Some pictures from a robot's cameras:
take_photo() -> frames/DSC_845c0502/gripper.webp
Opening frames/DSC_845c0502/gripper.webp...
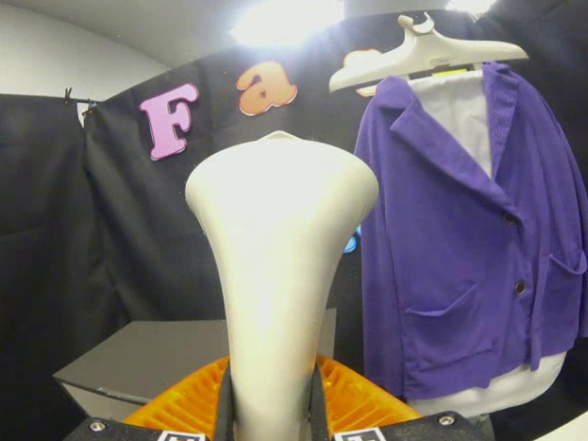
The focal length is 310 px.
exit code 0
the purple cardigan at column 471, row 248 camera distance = 404 mm.
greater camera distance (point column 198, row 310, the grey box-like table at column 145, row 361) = Point column 198, row 310.
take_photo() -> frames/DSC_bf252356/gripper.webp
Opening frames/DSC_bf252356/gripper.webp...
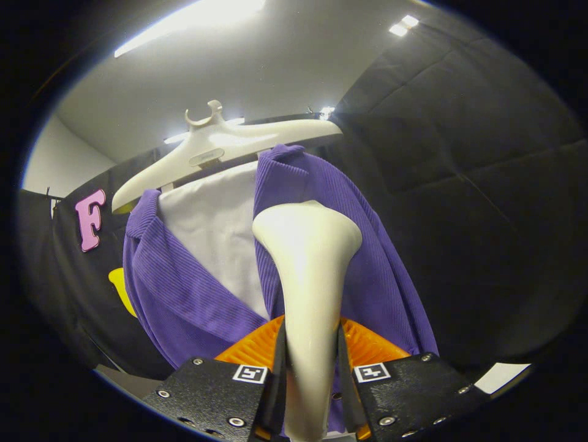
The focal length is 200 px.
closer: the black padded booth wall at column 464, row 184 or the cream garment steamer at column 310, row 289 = The cream garment steamer.
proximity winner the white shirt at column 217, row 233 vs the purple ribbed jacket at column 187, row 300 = The purple ribbed jacket.
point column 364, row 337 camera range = 94 mm.
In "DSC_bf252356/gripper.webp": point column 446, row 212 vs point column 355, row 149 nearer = Point column 446, row 212.
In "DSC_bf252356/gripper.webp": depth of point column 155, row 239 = 178 mm.
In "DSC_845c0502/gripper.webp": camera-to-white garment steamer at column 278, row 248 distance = 122 mm.
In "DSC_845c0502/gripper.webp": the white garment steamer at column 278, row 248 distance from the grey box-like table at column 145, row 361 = 501 mm.
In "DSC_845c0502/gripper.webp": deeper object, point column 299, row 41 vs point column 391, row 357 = Point column 299, row 41.
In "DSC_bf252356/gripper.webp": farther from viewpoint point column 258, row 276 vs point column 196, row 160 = Point column 196, row 160.
